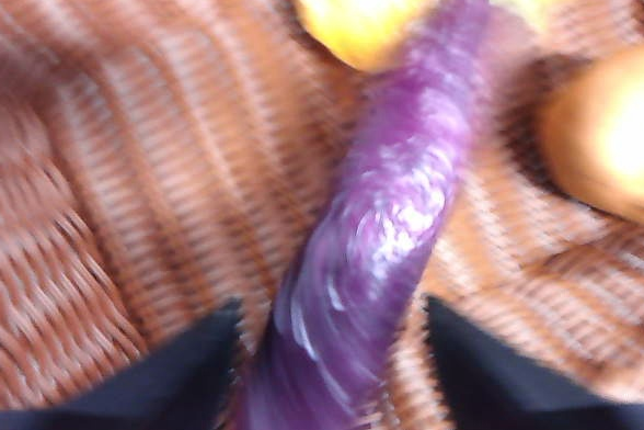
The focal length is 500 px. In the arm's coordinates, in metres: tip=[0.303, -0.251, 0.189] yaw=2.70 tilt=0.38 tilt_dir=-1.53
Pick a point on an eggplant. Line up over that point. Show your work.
Eggplant: pixel (374, 244)
Spot straight below the gripper: (332, 311)
Error right in the picture ≈ 0.014 m
Error up in the picture ≈ 0.020 m
Picture right, in the arm's axes = (cos(yaw), sin(yaw)) = (cos(2.70), sin(2.70)) = (-0.904, 0.427)
Picture up, in the arm's axes = (-sin(yaw), cos(yaw)) = (-0.427, -0.904)
Move = error right × picture right + error up × picture up = 0.014 × (-0.904, 0.427) + 0.020 × (-0.427, -0.904) = (-0.021, -0.012) m
Goal = tip + move = (0.303, -0.251) + (-0.021, -0.012) = (0.282, -0.263) m
Distance to move = √((-0.021)² + (-0.012)²) = 0.024 m
Lined up to begin with (within 0.02 m)? 0.024 ≥ 0.02, so no
